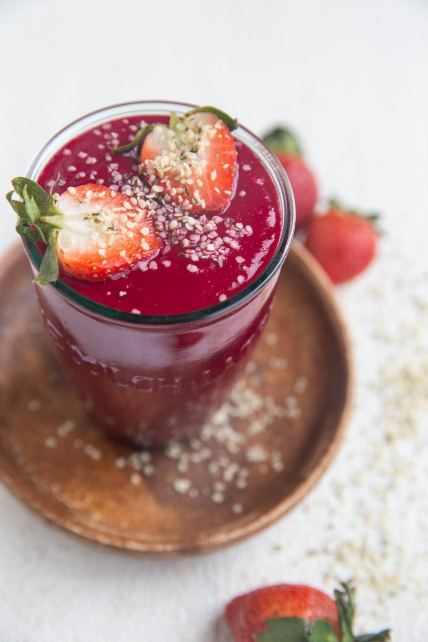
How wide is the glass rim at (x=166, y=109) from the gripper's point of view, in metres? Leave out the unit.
0.084
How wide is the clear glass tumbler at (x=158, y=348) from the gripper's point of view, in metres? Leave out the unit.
0.069
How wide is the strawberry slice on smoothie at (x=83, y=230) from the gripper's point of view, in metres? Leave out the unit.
0.027
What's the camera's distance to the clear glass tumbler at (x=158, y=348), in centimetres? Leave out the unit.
32.3
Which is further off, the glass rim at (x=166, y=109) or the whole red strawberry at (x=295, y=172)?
whole red strawberry
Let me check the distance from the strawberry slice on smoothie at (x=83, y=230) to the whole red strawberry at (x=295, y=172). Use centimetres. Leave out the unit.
16.2
